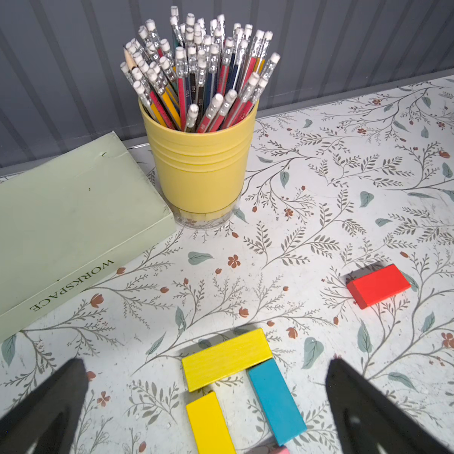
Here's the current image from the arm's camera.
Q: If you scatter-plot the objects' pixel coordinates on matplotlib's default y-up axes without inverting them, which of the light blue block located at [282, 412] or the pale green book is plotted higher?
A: the light blue block
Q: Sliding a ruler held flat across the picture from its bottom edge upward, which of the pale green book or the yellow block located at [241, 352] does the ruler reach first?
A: the yellow block
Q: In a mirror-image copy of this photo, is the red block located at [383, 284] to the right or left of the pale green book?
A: left
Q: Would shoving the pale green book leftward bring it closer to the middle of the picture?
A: no
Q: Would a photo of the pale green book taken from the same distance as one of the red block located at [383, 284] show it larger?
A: yes
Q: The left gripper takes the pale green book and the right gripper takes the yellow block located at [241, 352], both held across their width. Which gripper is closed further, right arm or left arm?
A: right arm
